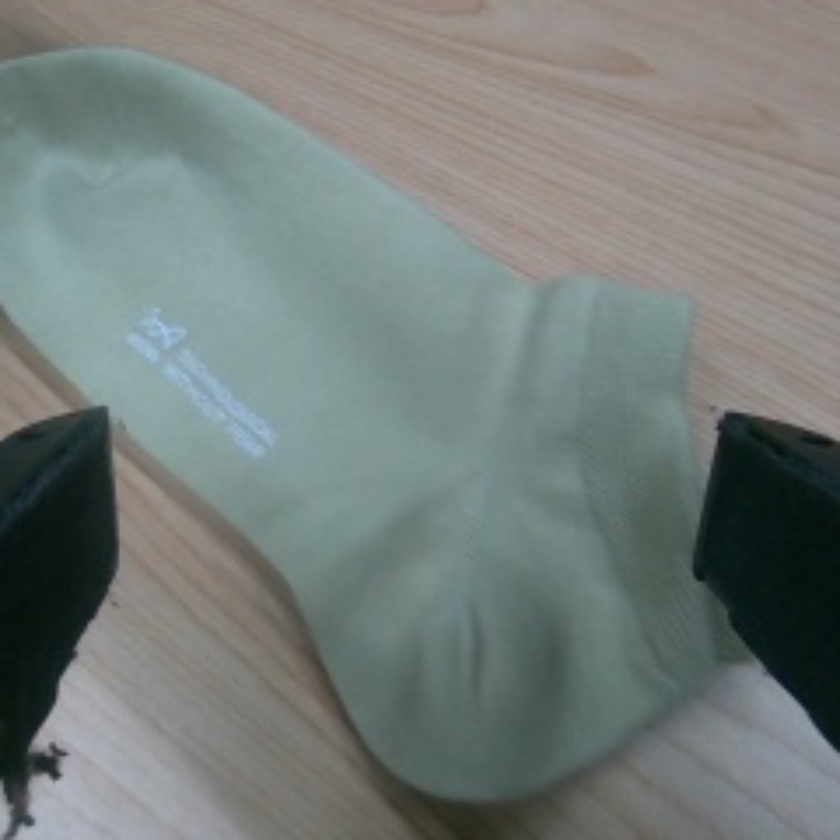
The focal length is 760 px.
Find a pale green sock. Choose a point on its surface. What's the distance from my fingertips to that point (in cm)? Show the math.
Where the fingertips would meet: pixel (391, 463), depth ≈ 11.2 cm
Pale green sock: pixel (411, 407), depth ≈ 15.2 cm
Ahead = object depth - fingertip depth = 15.2 - 11.2 = 4.0 cm
Right of the fingertips ≈ 0.7 cm
Down from the fingertips ≈ -0.9 cm
Total distance = sqrt(ahead^2 + right^2 + down^2) = sqrt(4.0^2 + 0.7^2 + (-0.9)^2) = 4.2 cm
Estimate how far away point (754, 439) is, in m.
0.09
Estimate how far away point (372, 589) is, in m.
0.14
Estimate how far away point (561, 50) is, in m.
0.21
